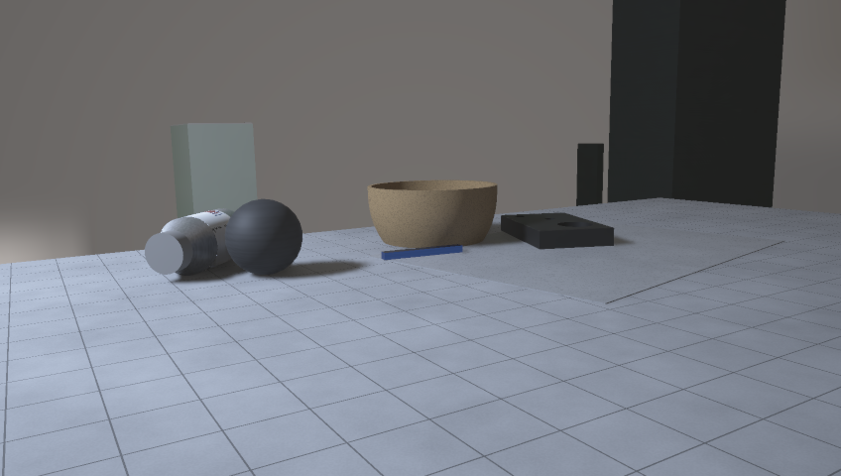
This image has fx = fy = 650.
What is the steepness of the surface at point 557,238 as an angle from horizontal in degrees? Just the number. 90
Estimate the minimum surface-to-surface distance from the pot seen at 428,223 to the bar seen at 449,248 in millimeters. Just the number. 13
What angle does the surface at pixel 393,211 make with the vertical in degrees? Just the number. 7
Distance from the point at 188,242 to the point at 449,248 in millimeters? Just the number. 211
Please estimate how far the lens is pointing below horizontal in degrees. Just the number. 9
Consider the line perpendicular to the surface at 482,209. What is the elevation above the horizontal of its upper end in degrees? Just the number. 7
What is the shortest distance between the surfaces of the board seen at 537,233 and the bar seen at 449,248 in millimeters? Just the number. 68
